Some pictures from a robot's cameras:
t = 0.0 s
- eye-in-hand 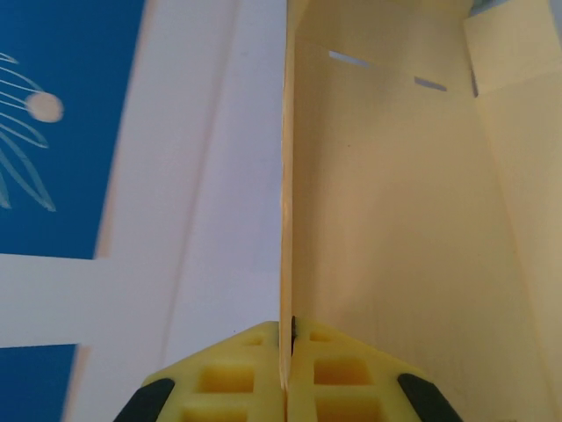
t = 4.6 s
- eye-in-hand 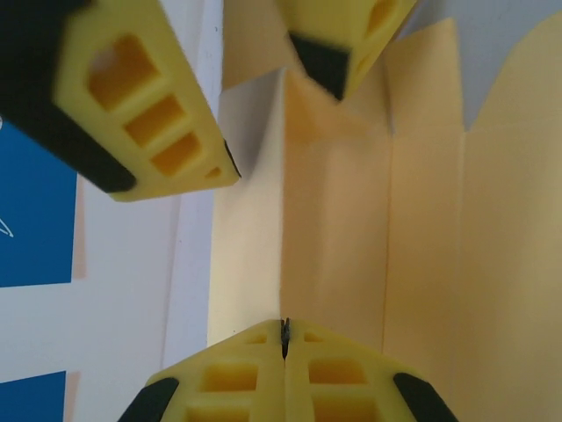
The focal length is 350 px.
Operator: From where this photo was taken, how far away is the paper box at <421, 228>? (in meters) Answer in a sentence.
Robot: The paper box at <421, 228> sits about 0.162 metres away.
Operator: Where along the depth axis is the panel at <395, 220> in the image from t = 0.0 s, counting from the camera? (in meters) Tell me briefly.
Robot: Approximately 0.158 metres.
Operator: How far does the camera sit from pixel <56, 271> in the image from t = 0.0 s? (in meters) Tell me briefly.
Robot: 0.463 metres.
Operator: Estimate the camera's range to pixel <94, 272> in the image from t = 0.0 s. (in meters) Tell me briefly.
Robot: Maybe 0.489 metres.
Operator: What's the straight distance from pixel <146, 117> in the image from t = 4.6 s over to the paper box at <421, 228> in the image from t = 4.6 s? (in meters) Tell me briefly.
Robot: About 0.138 metres.
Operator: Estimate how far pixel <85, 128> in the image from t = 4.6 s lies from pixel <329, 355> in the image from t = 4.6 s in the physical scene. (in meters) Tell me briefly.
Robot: Straight line: 0.061 metres.
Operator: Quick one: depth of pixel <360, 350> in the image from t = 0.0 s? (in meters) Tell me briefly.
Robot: Looks like 0.072 metres.
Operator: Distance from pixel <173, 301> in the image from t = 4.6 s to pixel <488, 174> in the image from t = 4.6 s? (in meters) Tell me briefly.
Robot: 0.440 metres or so.
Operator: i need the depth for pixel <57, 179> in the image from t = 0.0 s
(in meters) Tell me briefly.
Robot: 0.448 metres or so.
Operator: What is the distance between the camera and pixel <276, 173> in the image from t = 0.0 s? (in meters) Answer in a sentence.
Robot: Pixel <276, 173> in the image from t = 0.0 s sits about 0.358 metres away.
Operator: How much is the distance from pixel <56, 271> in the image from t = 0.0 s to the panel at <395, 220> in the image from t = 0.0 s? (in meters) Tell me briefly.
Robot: About 0.477 metres.
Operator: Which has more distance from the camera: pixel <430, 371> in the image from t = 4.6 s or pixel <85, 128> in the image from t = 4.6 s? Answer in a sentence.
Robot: Pixel <430, 371> in the image from t = 4.6 s, it's more distant.
